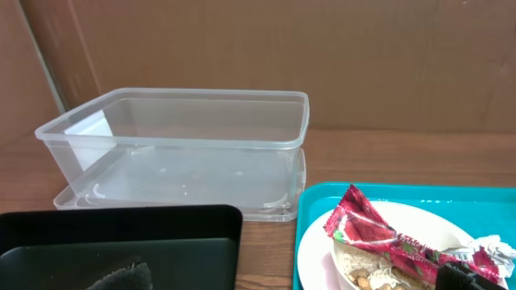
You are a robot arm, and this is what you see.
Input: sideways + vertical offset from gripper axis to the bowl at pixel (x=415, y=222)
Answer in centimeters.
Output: right 13.8 centimeters, then down 13.3 centimeters
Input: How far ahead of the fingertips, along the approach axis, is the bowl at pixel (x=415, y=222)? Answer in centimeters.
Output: 20.7 centimeters
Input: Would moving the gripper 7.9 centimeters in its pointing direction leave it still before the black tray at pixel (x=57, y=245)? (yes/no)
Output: yes
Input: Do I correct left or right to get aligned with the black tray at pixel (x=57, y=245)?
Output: left
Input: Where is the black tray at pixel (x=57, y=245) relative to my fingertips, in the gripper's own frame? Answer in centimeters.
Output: left 26.3 centimeters, then down 15.2 centimeters, then forward 18.7 centimeters
